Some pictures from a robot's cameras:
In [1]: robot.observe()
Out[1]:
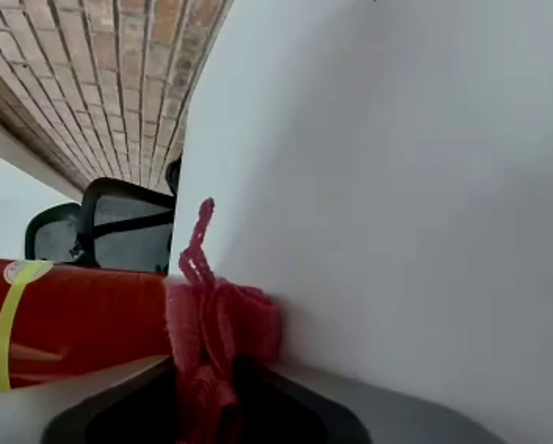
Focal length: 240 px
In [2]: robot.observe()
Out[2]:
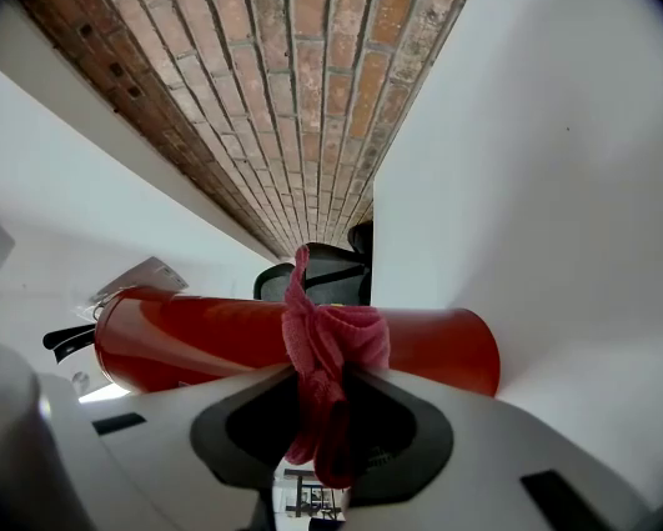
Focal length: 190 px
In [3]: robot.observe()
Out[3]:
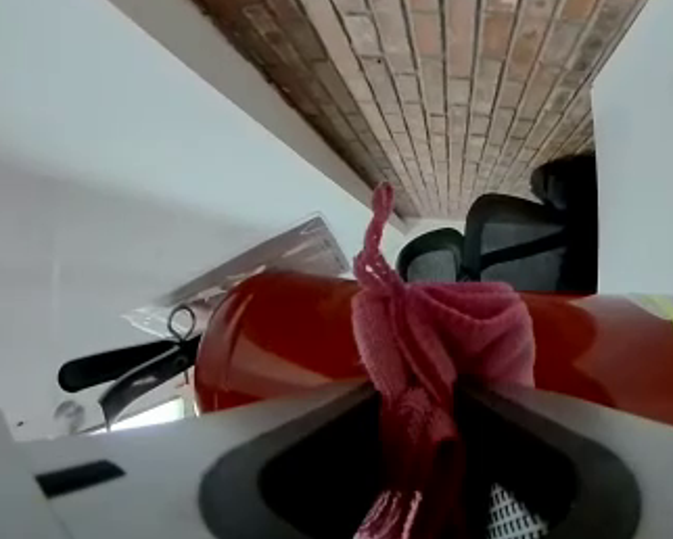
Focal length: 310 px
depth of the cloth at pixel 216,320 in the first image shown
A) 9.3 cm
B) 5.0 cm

A

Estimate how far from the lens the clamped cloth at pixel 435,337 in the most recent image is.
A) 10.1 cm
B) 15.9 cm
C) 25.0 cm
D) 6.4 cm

A

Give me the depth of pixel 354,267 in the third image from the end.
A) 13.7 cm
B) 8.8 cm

B

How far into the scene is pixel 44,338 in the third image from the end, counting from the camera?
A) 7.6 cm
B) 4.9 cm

A

